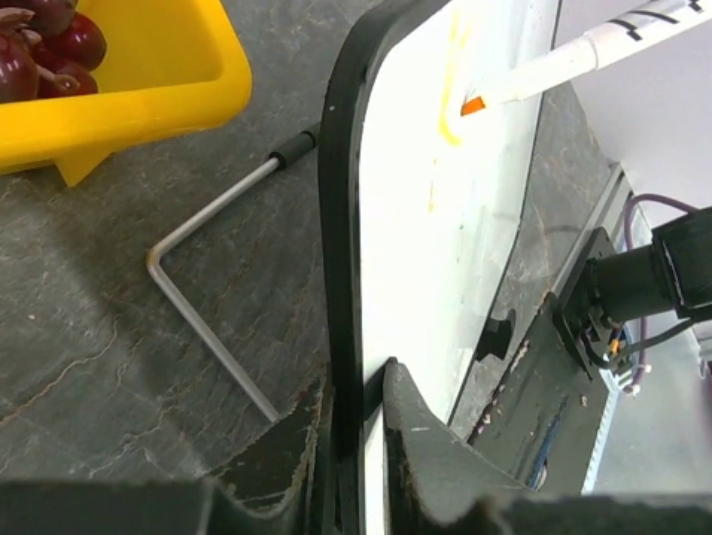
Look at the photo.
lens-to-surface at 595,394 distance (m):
0.49
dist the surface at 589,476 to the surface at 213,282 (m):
0.35
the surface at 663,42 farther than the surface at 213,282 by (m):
0.45
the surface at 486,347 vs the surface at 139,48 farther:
surface at 486,347
